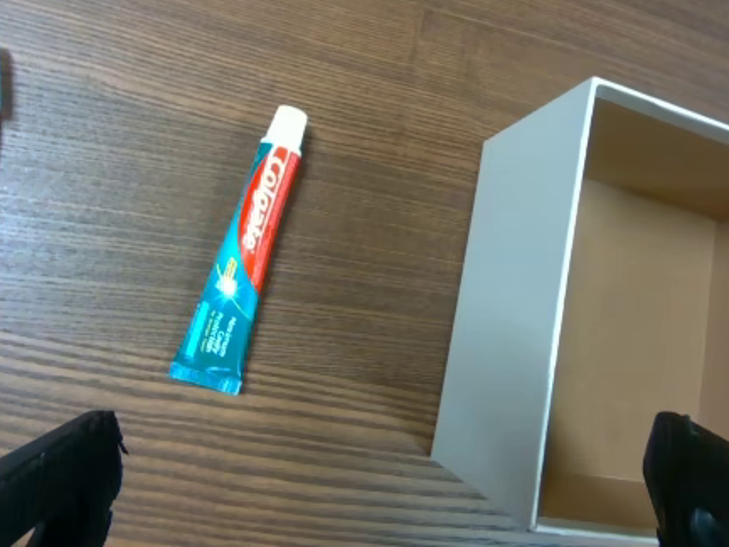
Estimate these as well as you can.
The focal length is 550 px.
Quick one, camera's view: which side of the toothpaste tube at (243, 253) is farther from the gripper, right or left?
left
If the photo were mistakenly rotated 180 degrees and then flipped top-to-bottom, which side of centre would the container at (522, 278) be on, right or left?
left
